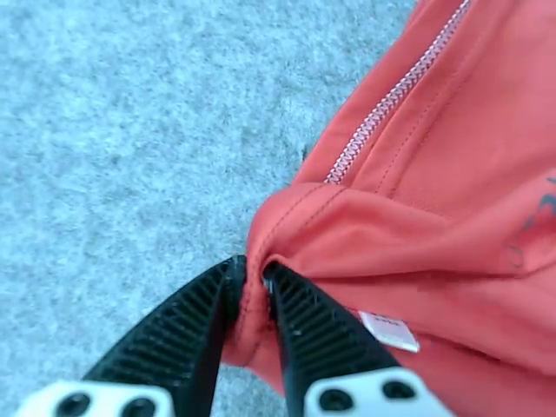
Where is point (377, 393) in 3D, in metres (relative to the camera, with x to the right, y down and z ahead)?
(0.020, 0.035, 0.073)

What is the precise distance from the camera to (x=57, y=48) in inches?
6.16

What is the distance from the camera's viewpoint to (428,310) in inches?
5.61

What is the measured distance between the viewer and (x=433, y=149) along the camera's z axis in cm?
15.2

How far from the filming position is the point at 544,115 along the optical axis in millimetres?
151

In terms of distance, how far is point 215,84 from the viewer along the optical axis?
160mm

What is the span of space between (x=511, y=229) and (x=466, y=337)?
1.61 inches

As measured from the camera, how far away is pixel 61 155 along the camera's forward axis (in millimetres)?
151

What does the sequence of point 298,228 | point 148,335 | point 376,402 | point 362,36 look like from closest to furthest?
point 376,402 < point 148,335 < point 298,228 < point 362,36

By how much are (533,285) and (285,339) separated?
10.2 cm

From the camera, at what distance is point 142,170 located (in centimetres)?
15.4

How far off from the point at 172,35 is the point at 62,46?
0.043m

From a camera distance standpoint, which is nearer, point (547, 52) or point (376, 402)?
point (376, 402)

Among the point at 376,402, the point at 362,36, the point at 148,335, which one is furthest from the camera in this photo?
the point at 362,36

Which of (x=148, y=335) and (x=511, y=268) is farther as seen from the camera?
(x=511, y=268)

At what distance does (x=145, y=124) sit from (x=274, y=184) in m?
0.056

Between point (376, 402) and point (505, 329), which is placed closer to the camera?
point (376, 402)

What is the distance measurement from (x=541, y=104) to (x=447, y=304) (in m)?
0.085

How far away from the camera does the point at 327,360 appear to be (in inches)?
3.36

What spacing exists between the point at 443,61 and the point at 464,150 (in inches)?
1.36

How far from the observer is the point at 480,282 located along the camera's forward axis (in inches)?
5.58

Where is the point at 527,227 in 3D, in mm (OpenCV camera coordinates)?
(91, 8, 139)

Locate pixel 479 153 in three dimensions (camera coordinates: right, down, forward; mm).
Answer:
(81, -19, 152)
